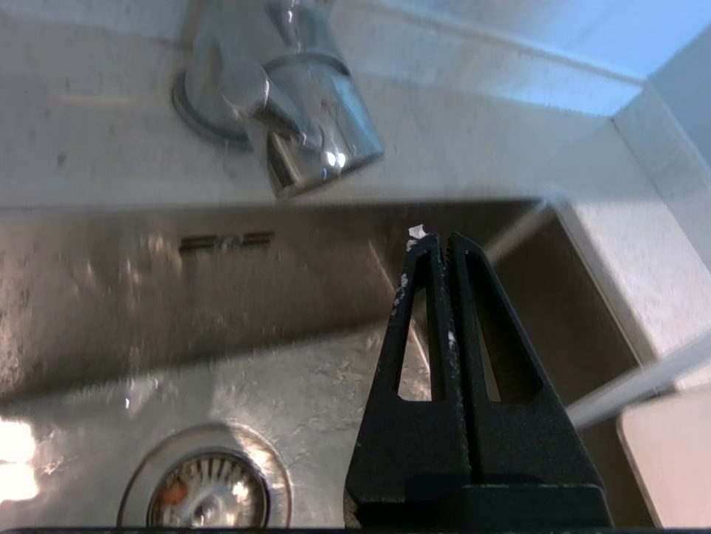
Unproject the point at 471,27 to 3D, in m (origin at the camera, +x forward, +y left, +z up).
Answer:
(0.348, -0.086, 0.176)

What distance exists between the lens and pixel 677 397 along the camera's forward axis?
347mm

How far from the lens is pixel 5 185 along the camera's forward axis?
214mm

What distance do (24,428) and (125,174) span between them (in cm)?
22.1

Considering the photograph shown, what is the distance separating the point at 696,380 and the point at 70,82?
1.570 feet

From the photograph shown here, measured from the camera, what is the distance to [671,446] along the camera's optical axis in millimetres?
314

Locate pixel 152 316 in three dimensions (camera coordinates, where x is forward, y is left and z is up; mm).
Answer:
(327, 131, -32)

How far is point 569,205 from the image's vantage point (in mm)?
428

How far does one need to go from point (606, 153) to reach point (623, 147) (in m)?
0.017

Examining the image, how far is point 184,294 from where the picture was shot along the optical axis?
32.0cm

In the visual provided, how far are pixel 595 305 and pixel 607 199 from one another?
15.1cm

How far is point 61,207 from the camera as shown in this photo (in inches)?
8.98

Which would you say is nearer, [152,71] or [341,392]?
[152,71]

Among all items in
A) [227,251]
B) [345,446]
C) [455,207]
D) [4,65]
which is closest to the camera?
[4,65]

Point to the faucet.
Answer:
(298, 126)

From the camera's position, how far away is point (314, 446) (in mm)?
429

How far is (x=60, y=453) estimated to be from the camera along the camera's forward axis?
35.1 cm

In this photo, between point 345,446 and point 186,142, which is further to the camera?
point 345,446
